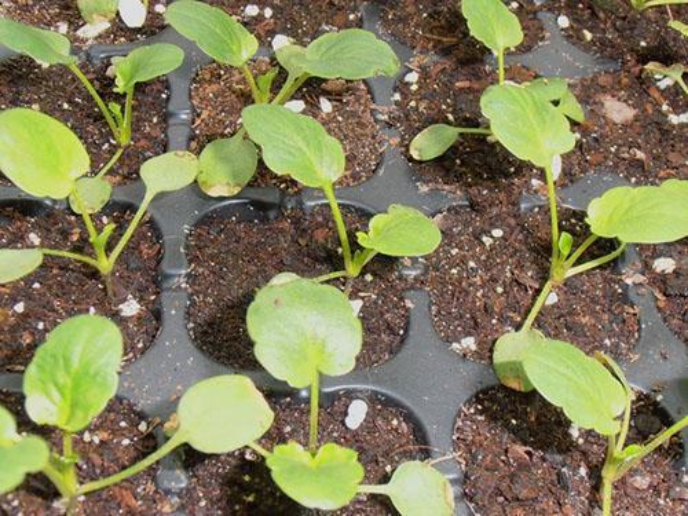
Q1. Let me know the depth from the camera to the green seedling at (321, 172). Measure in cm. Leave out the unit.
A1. 23.6

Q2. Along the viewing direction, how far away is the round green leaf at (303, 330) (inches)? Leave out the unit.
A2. 8.3

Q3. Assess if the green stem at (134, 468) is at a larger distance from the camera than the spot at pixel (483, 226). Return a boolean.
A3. False

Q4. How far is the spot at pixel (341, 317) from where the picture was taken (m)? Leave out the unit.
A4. 0.213

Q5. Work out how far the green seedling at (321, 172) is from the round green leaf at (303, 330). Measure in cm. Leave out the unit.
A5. 3.5

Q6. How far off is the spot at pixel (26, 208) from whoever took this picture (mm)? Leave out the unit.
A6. 251

